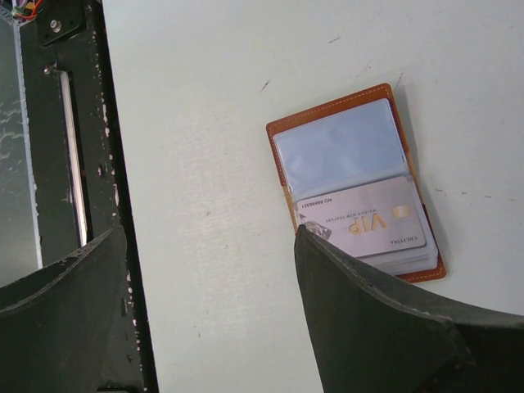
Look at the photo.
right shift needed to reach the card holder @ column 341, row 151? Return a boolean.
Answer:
true
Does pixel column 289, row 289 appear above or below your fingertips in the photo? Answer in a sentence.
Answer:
In the photo, pixel column 289, row 289 is below the fingertips.
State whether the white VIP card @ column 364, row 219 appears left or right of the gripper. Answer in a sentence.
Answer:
To reach the white VIP card @ column 364, row 219, the hand has to go right.
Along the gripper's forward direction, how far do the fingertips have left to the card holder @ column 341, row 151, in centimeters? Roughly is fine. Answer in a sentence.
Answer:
The card holder @ column 341, row 151 lies ahead of the gripper tips, along the gripper axis, by 13 cm.
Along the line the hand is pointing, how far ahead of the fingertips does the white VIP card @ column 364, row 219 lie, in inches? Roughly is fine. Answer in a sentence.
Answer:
For the fingertips to be even with the white VIP card @ column 364, row 219, the arm must advance 3 in.
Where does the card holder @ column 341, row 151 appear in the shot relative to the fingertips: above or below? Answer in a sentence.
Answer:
The card holder @ column 341, row 151 appears above the fingertips in the shot.
